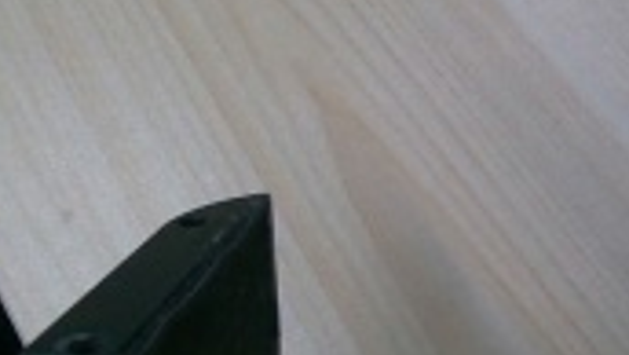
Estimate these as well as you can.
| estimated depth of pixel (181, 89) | 16.5 cm |
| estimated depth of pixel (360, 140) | 15.2 cm |
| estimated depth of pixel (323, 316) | 14.2 cm |
